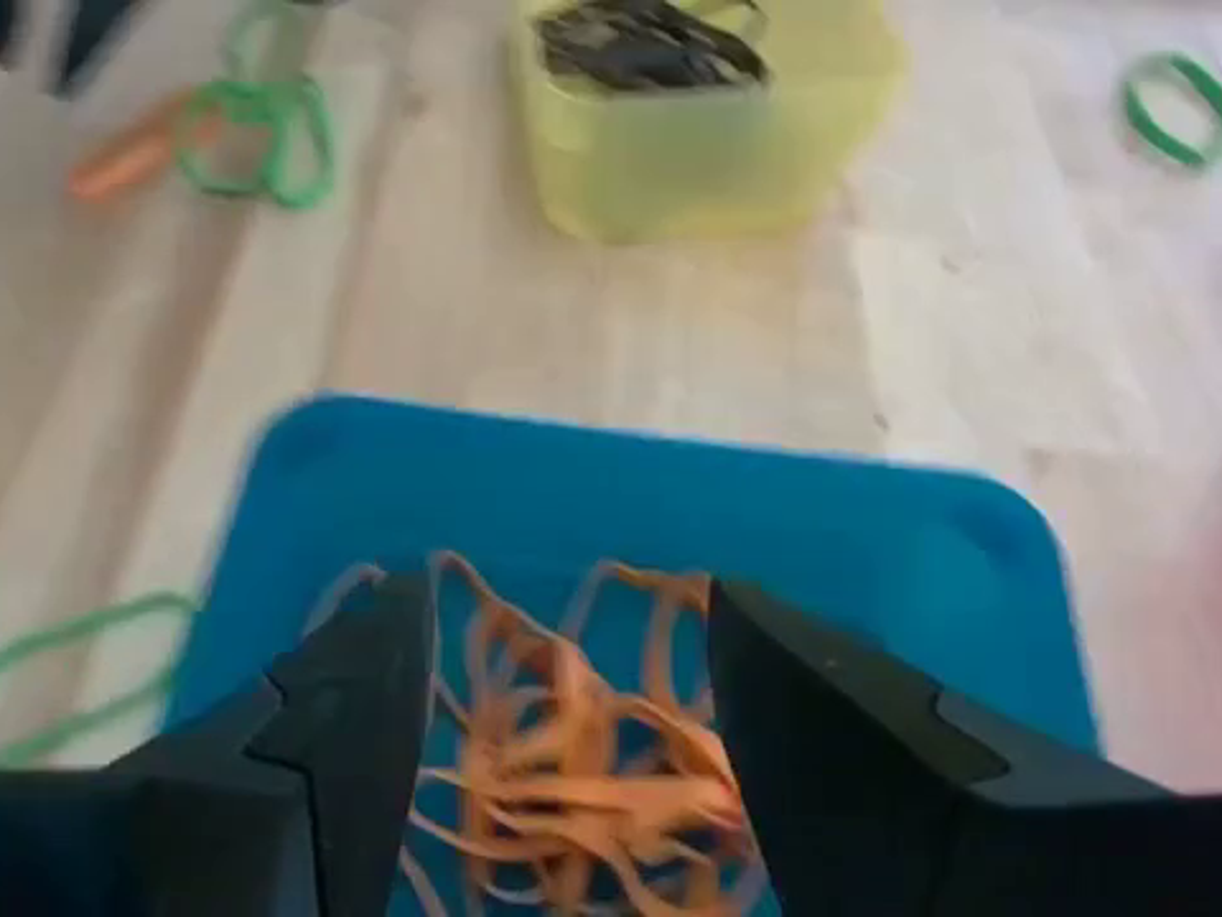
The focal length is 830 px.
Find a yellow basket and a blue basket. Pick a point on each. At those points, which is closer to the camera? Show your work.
Yellow basket: pixel (703, 161), depth ≈ 28.8 cm
Blue basket: pixel (907, 548), depth ≈ 20.4 cm
Compare the depths: 20.4 < 28.8
Closer: blue basket
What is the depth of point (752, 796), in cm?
9.1
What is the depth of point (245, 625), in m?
0.19
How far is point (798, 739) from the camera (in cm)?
8.0
